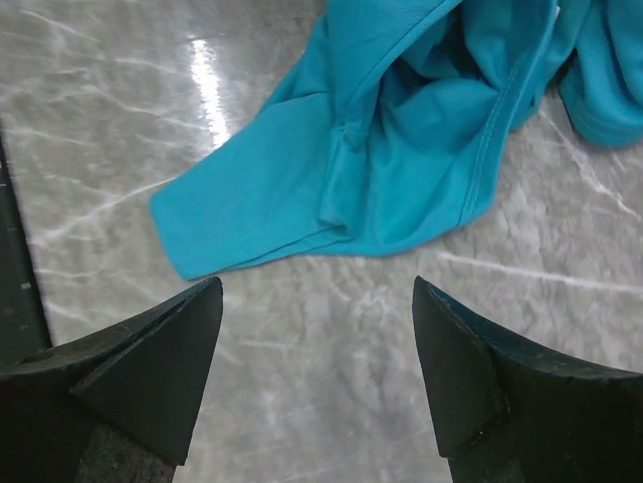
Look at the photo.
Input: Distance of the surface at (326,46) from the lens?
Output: 213 mm
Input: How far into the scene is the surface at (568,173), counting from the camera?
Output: 238 mm
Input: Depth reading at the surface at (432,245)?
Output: 243 mm
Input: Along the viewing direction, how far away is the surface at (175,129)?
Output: 243 mm
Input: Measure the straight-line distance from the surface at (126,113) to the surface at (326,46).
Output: 131 mm
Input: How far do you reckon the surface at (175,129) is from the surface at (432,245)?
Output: 174 mm
